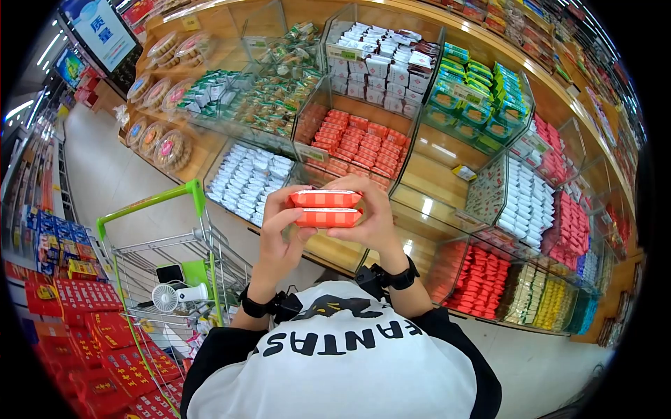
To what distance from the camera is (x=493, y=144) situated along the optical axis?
47.7 cm

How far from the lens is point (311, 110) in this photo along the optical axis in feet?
1.969

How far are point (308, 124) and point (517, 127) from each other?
0.622 m

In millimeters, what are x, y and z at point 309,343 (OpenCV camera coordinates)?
(-18, 170, 211)

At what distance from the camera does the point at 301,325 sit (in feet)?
0.808

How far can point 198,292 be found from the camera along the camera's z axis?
0.564m

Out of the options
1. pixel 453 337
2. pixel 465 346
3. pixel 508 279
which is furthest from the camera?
pixel 508 279

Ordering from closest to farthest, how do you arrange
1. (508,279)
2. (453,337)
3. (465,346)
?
(465,346), (453,337), (508,279)

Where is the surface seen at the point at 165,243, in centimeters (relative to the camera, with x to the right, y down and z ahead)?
(-48.6, 13.5, 51.1)

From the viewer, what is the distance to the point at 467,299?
0.544 meters

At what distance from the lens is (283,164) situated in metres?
0.646

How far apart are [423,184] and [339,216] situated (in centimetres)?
55.5

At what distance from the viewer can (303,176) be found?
709 millimetres

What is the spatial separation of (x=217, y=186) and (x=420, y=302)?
0.707 metres

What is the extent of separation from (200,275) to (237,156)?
0.453 meters

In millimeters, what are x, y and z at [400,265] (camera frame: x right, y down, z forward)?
(111, 98, 292)

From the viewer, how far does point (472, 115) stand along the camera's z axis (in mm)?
446

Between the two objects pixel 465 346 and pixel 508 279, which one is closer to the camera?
pixel 465 346

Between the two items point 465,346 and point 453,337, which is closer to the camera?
point 465,346

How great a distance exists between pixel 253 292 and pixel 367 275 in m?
0.172

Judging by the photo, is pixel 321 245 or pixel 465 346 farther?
pixel 321 245

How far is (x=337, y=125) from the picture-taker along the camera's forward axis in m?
0.676

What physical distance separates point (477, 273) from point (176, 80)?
5.542 feet
